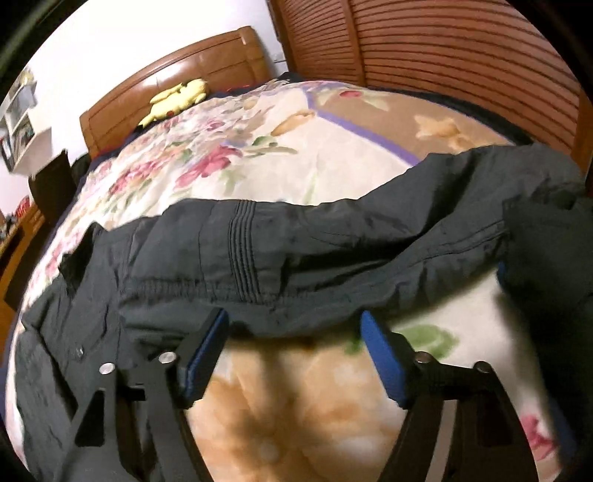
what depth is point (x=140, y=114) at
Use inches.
42.7 in.
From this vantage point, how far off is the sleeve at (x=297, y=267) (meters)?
0.133 m.
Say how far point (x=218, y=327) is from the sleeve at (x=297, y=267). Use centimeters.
5.5 cm.
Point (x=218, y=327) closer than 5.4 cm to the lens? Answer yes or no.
No.
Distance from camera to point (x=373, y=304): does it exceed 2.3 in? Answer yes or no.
Yes.
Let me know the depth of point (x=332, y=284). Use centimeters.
13.2 cm.
